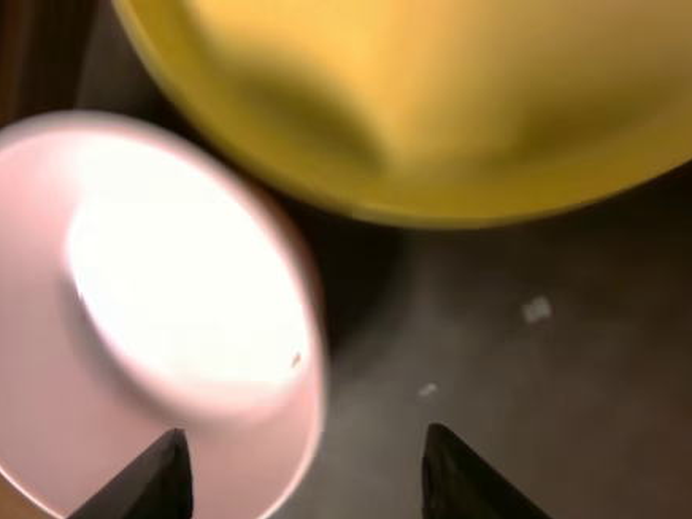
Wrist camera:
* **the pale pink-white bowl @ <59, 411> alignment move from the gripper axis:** left by 8 centimetres and down by 4 centimetres
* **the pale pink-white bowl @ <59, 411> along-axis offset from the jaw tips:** 7 centimetres
